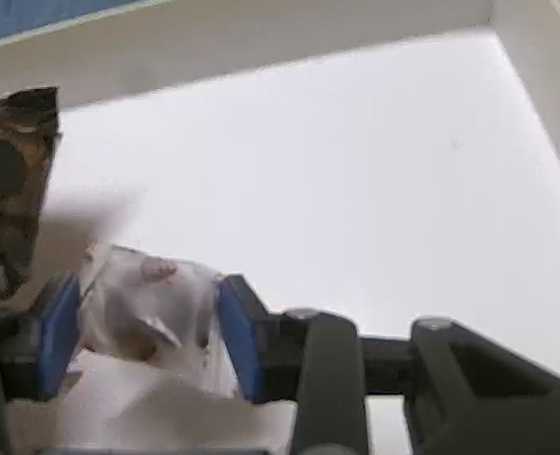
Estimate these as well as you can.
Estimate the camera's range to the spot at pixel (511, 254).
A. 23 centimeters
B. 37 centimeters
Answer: A
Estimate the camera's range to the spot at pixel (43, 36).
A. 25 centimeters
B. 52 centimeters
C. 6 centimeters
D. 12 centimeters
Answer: A
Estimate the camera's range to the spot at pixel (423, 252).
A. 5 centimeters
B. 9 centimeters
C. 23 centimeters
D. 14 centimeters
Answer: C
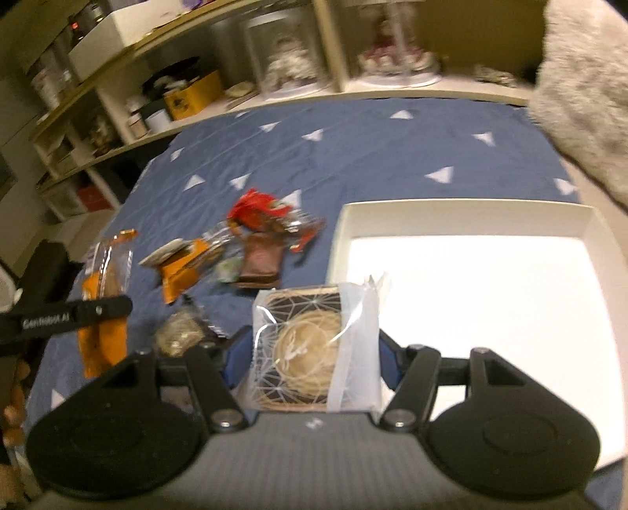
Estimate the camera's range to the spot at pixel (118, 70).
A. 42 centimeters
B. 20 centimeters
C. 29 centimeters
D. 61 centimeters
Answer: D
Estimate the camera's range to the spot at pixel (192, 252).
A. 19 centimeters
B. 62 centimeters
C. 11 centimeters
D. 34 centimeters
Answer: D
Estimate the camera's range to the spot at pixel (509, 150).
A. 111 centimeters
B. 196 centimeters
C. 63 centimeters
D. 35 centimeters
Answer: D
